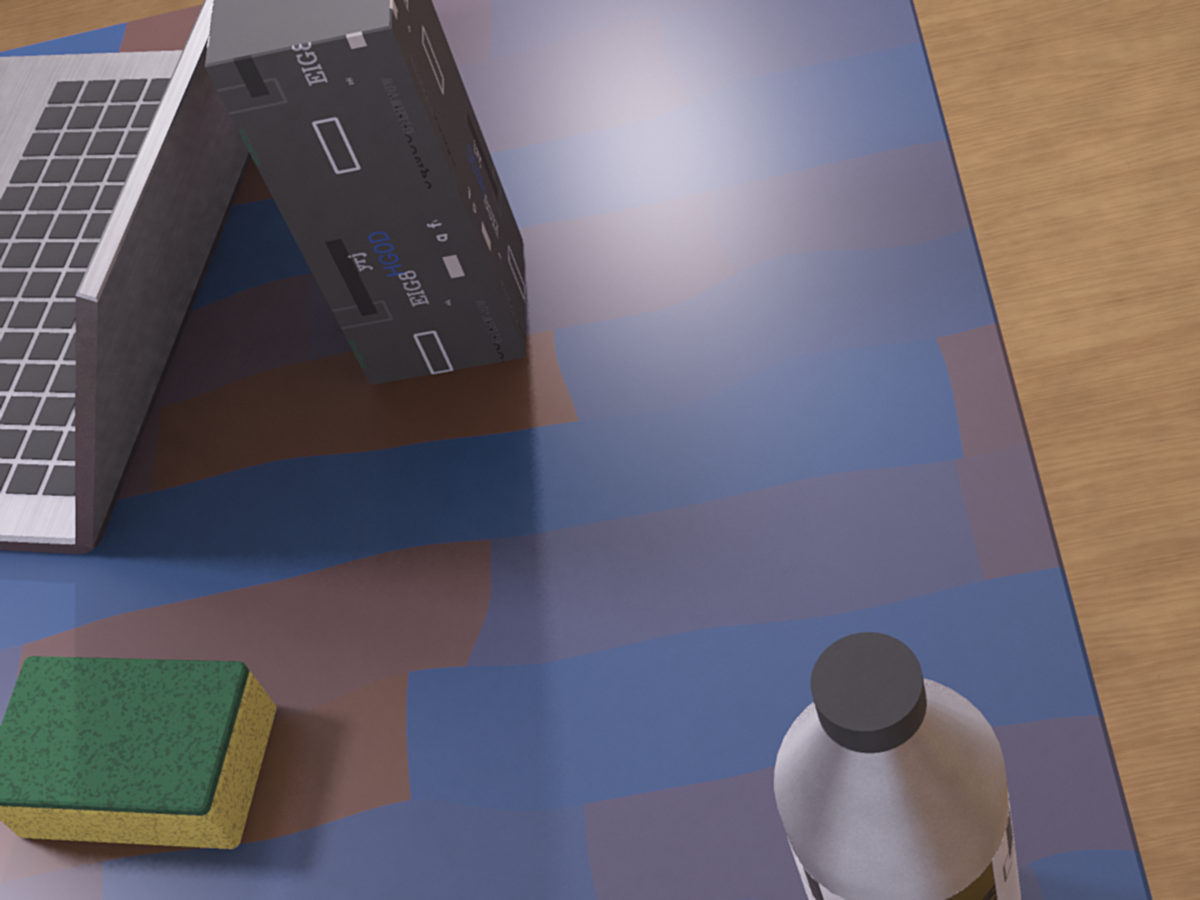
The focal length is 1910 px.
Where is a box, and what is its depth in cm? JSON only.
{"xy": [378, 176], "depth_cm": 76.1}
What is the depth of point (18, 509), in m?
0.855
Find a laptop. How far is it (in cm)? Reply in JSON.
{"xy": [128, 279], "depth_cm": 72.9}
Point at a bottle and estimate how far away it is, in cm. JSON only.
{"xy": [893, 784], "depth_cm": 52.3}
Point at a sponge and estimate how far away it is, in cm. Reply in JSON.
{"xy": [132, 750], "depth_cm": 73.5}
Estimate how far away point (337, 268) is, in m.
0.803
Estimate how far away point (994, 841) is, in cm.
54.9
